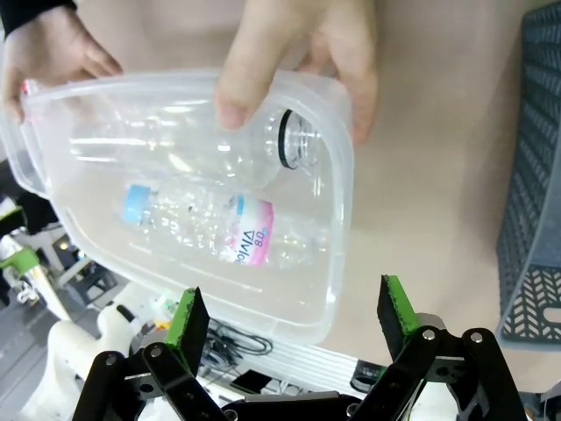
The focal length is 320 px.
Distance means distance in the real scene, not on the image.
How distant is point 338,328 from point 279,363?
505 mm

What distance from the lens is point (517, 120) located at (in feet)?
0.778

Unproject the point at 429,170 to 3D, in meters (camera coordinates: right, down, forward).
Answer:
(0.155, -0.049, 0.306)

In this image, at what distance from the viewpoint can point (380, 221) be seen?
1.188 ft

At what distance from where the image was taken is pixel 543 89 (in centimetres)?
16.4

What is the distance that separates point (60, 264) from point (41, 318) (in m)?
2.459

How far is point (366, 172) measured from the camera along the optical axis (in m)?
0.337

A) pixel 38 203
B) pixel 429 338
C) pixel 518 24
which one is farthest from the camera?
pixel 38 203

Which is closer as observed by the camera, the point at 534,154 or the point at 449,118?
the point at 534,154

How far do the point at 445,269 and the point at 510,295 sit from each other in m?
0.133

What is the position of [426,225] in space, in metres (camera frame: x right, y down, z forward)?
(0.167, 0.010, 0.340)

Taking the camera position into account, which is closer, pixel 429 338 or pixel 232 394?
pixel 429 338

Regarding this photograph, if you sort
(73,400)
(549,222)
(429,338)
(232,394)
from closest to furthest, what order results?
(429,338) → (549,222) → (73,400) → (232,394)

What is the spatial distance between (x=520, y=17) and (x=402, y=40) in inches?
4.82

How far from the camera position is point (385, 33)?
25.2 cm

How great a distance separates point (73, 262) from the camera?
2.005 metres

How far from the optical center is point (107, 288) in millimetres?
2707

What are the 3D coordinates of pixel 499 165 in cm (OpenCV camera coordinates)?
(22.2, -5.3, 26.8)

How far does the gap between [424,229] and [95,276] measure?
3.025 m

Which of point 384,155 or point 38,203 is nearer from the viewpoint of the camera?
point 384,155

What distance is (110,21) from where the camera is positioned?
35.3 cm

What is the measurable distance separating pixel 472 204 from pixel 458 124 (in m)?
0.092

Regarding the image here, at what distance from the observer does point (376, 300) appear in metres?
0.429
